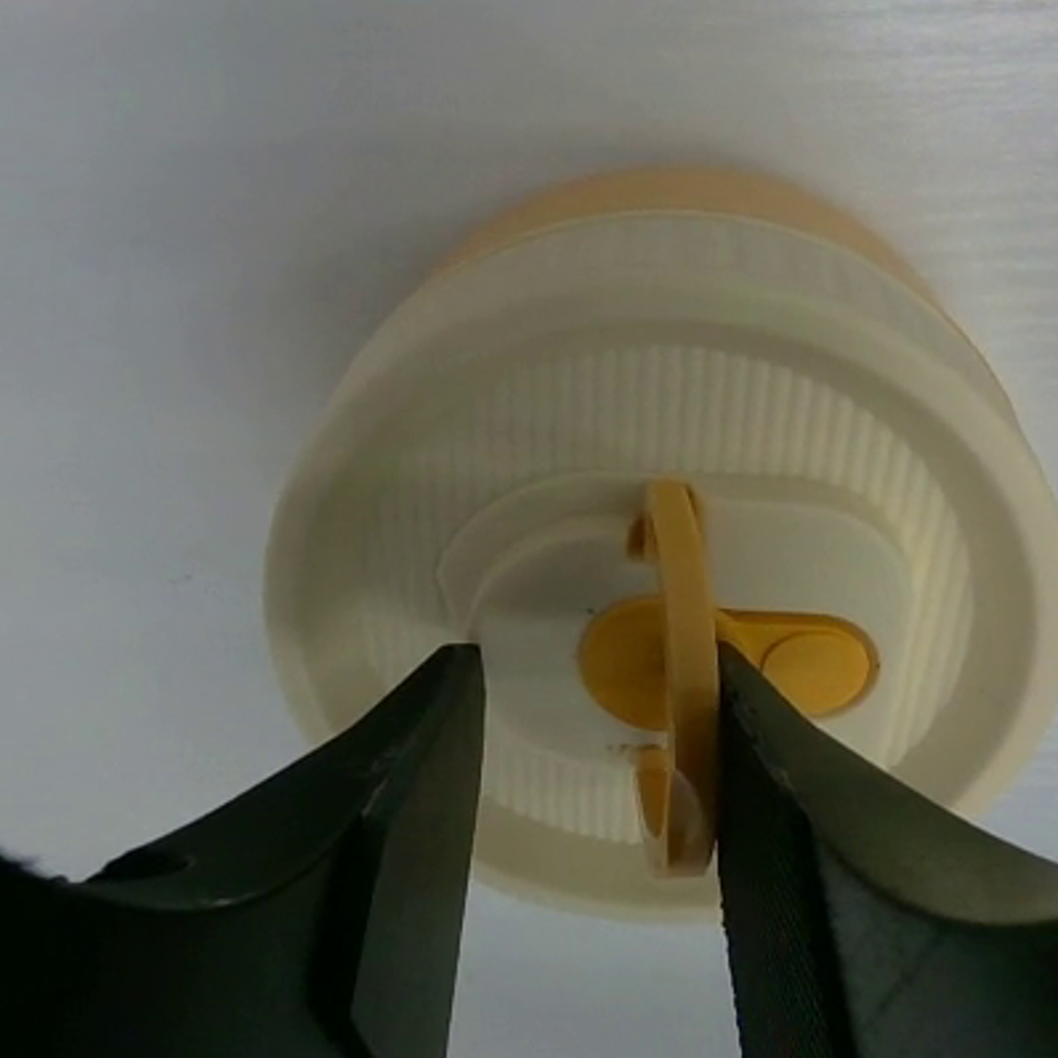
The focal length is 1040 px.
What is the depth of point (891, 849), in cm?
7.7
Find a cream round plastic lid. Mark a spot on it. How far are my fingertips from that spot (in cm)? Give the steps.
Where the fingertips would meet: at (586, 672), depth ~ 14.9 cm
Cream round plastic lid: at (700, 325), depth ~ 12.6 cm
Forward = object depth - fingertip depth = 12.6 - 14.9 = -2.3 cm
Right of the fingertips ~ 1.4 cm
Down from the fingertips ~ -4.5 cm
Straight-line distance = sqrt(forward**2 + right**2 + down**2) = sqrt((-2.3)**2 + 1.4**2 + (-4.5)**2) = 5.2 cm
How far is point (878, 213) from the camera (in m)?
0.176
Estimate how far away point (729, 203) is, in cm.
16.6
